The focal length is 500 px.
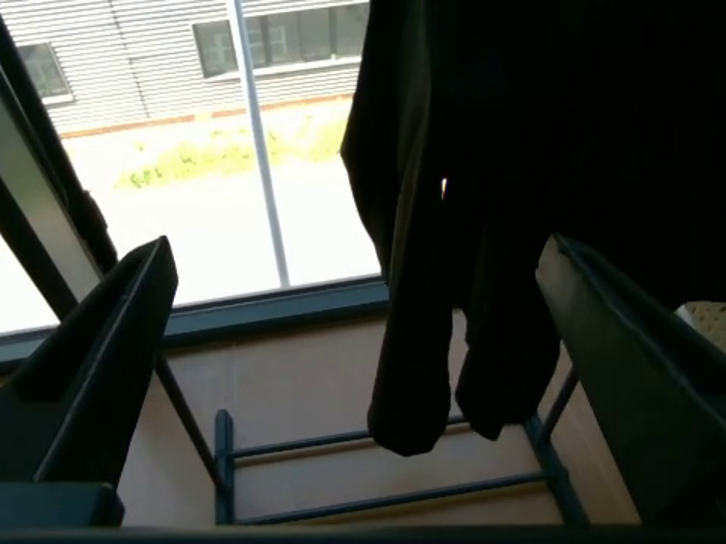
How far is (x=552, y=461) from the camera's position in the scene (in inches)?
46.55

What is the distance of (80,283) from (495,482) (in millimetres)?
1007

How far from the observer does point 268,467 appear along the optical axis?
1.227m

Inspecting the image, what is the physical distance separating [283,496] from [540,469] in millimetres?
626

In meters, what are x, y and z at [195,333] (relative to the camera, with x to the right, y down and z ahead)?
(-0.525, 0.192, 1.484)

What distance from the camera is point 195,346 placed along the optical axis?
1.513 metres

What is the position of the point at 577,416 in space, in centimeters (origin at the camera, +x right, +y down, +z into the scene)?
(54.0, 36.9, 127.7)

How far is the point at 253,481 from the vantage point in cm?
120.5

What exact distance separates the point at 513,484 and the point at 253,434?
67.0 centimetres

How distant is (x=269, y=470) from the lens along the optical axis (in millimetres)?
1223

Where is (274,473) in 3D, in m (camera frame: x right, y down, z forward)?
(-0.227, 0.514, 1.217)

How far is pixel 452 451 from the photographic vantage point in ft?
4.056

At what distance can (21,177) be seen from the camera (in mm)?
674

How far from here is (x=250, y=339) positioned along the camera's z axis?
1535 mm

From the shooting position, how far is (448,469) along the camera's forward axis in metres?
1.204
